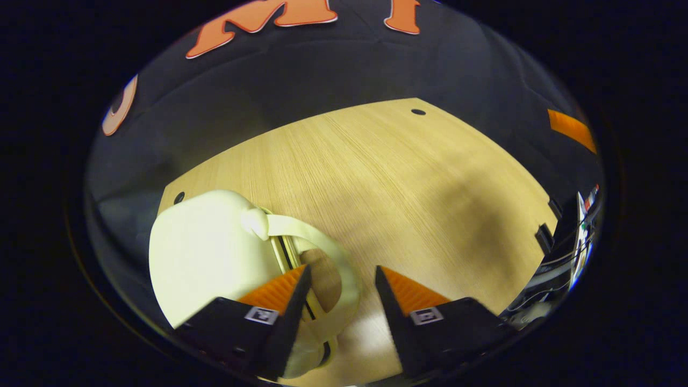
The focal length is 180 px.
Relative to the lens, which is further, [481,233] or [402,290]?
[481,233]

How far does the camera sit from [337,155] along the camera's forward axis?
40.1cm

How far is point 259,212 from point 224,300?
0.15m

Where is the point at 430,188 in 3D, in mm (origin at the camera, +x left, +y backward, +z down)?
(-177, -318, -18)

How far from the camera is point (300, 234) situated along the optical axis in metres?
0.21

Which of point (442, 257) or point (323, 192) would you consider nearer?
point (442, 257)

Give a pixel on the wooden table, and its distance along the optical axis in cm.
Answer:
(408, 177), 34.0 cm

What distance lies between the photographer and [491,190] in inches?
11.66

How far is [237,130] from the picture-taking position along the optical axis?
0.42 meters

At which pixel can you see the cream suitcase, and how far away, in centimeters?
[205, 252], 14.0 centimeters

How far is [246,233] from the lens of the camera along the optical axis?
0.591ft

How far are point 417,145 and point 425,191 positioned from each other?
16.3cm

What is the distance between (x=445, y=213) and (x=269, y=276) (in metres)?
0.31

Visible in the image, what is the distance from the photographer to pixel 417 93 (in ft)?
1.82

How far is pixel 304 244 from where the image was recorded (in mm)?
242

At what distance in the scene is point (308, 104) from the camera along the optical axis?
45.6 cm

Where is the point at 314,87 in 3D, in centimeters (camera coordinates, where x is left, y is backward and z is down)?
(8.6, -40.5, -36.2)

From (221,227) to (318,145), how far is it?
0.34 meters

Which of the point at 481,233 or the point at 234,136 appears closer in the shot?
the point at 481,233
